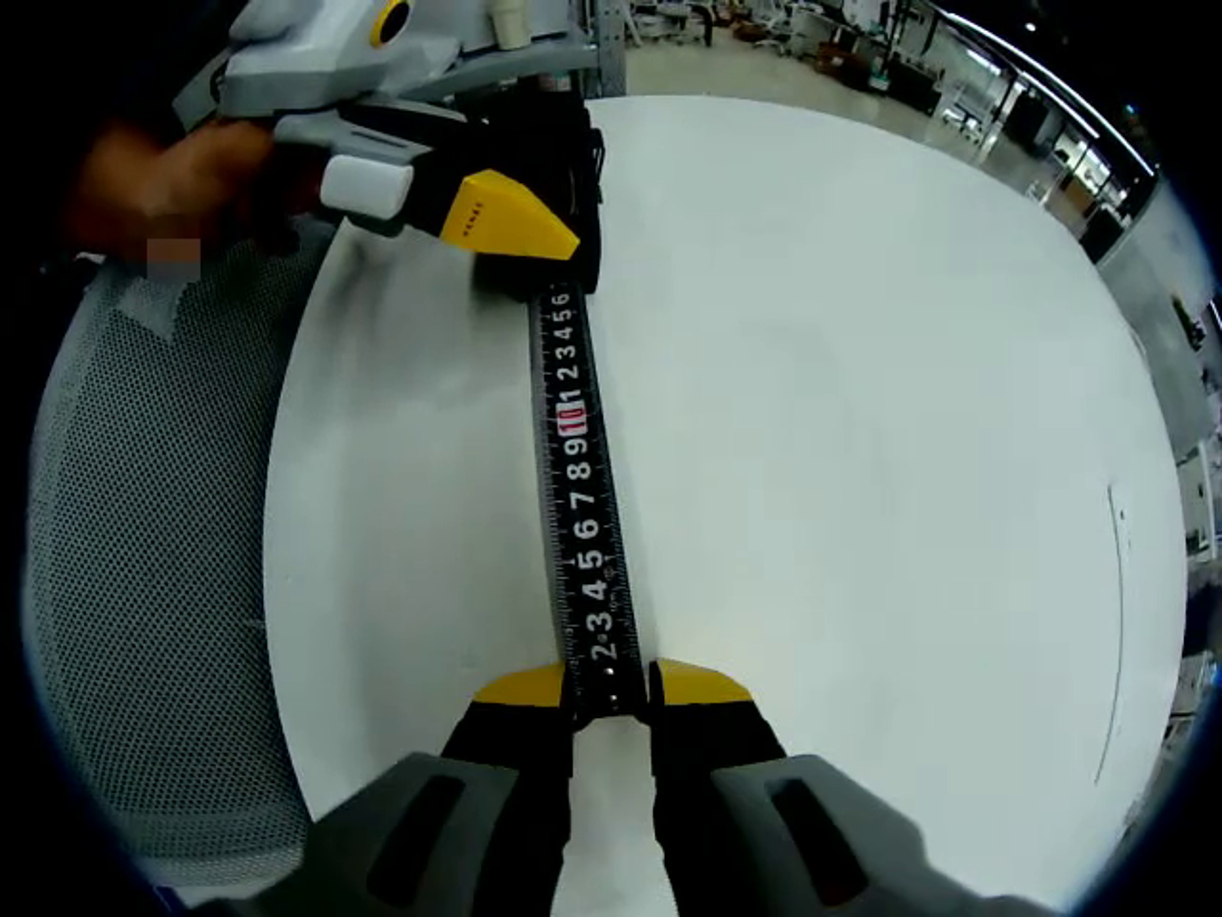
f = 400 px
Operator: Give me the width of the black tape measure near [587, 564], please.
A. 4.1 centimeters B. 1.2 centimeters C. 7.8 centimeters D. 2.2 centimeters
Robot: D
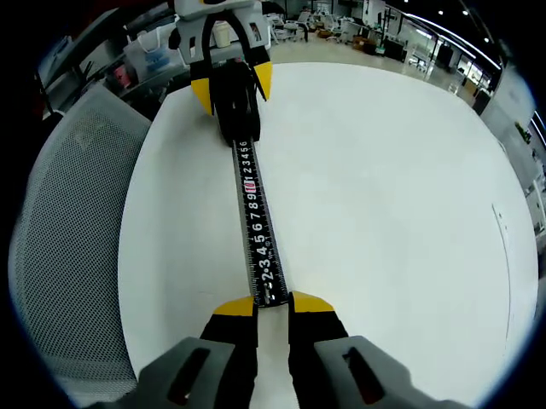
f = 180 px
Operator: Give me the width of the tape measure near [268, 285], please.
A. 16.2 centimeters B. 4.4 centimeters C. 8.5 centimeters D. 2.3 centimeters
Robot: D
